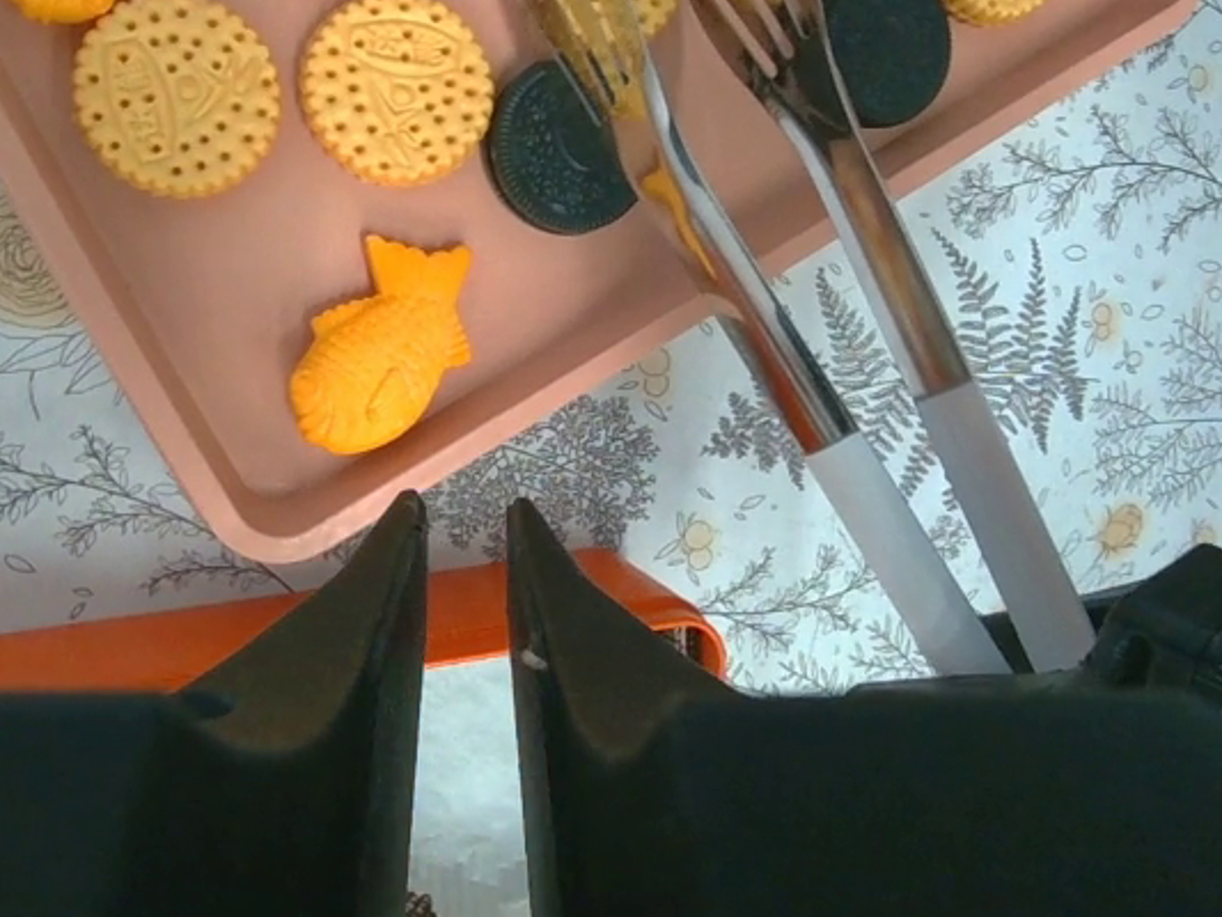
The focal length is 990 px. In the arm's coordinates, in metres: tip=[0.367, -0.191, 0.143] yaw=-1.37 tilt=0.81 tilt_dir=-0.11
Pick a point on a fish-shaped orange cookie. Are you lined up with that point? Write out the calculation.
Fish-shaped orange cookie: at (388, 345)
Where the gripper would land if lowered straight down: (353, 423)
Error right in the image ≈ 0.009 m
Error up in the image ≈ 0.020 m
Image right, in the arm's axes = (cos(yaw), sin(yaw)) = (cos(-1.37), sin(-1.37)) = (0.199, -0.980)
Image up, in the arm's axes = (-sin(yaw), cos(yaw)) = (0.980, 0.199)
Move = error right * image right + error up * image up = 0.009 * (0.199, -0.980) + 0.020 * (0.980, 0.199) = (0.021, -0.005) m
Target = tip + move = (0.367, -0.191) + (0.021, -0.005) = (0.388, -0.196) m
Length of the move = sqrt(0.021^2 + (-0.005)^2) = 0.022 m
Lined up (within 0.02 m)? 0.022 >= 0.02, so no
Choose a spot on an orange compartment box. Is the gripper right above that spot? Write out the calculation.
Orange compartment box: at (145, 652)
Where the gripper would land if lowered straight down: (353, 423)
Error right in the image ≈ -0.051 m
Error up in the image ≈ -0.059 m
Image right, in the arm's axes = (cos(yaw), sin(yaw)) = (cos(-1.37), sin(-1.37)) = (0.199, -0.980)
Image up, in the arm's axes = (-sin(yaw), cos(yaw)) = (0.980, 0.199)
Move = error right * image right + error up * image up = -0.051 * (0.199, -0.980) + (-0.059) * (0.980, 0.199) = (-0.068, 0.038) m
Target = tip + move = (0.367, -0.191) + (-0.068, 0.038) = (0.299, -0.153) m
Length of the move = sqrt((-0.068)^2 + 0.038^2) = 0.078 m
Lined up (within 0.02 m)? 0.078 >= 0.02, so no
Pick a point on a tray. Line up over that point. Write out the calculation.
Tray: at (198, 296)
Where the gripper would land if lowered straight down: (353, 423)
Error right in the image ≈ -0.036 m
Error up in the image ≈ 0.031 m
Image right, in the arm's axes = (cos(yaw), sin(yaw)) = (cos(-1.37), sin(-1.37)) = (0.199, -0.980)
Image up, in the arm's axes = (-sin(yaw), cos(yaw)) = (0.980, 0.199)
Move = error right * image right + error up * image up = -0.036 * (0.199, -0.980) + 0.031 * (0.980, 0.199) = (0.023, 0.041) m
Target = tip + move = (0.367, -0.191) + (0.023, 0.041) = (0.390, -0.150) m
Length of the move = sqrt(0.023^2 + 0.041^2) = 0.047 m
Lined up before moving (within 0.02 m)? 0.047 >= 0.02, so no
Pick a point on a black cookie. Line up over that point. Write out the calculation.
Black cookie: at (562, 189)
Where the gripper would land if lowered straight down: (353, 423)
Error right in the image ≈ 0.057 m
Error up in the image ≈ 0.059 m
Image right, in the arm's axes = (cos(yaw), sin(yaw)) = (cos(-1.37), sin(-1.37)) = (0.199, -0.980)
Image up, in the arm's axes = (-sin(yaw), cos(yaw)) = (0.980, 0.199)
Move = error right * image right + error up * image up = 0.057 * (0.199, -0.980) + 0.059 * (0.980, 0.199) = (0.069, -0.044) m
Target = tip + move = (0.367, -0.191) + (0.069, -0.044) = (0.436, -0.235) m
Length of the move = sqrt(0.069^2 + (-0.044)^2) = 0.082 m
Lined up before moving (within 0.02 m)? 0.082 >= 0.02, so no
